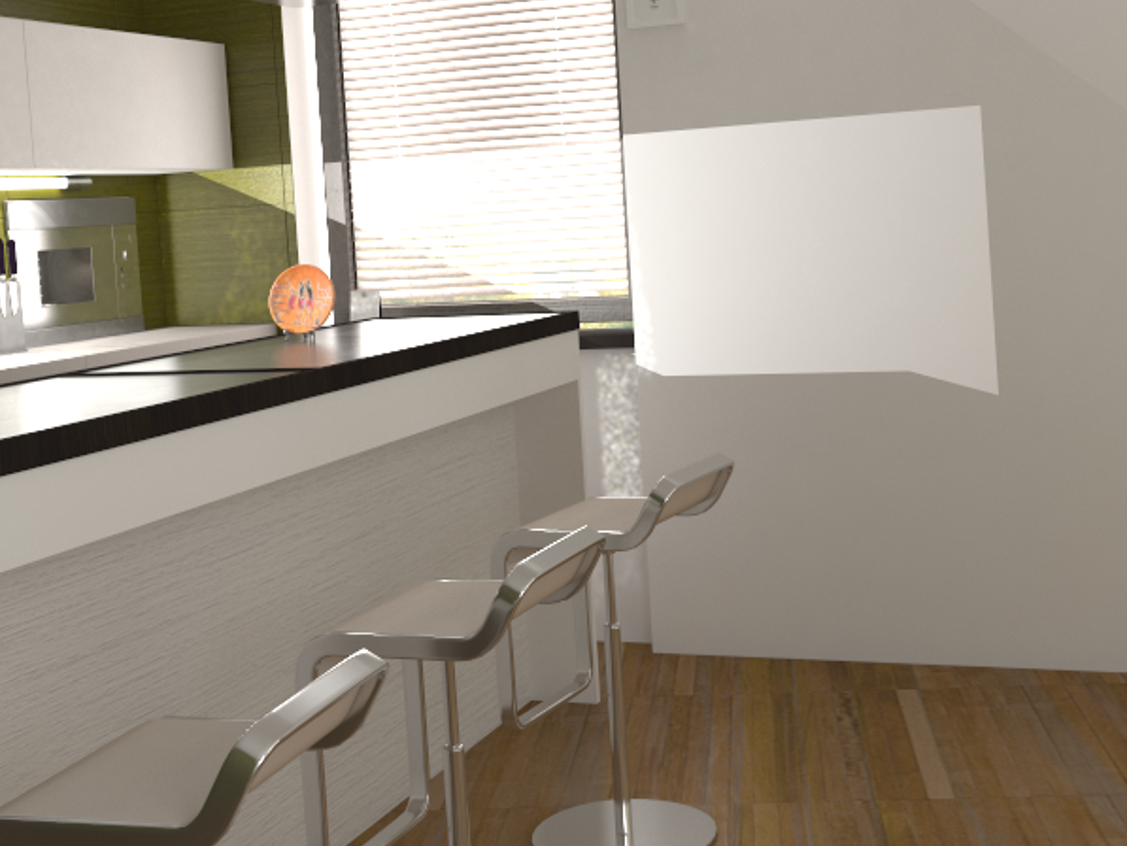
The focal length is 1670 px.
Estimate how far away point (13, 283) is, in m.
5.013
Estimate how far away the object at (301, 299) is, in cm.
431.5
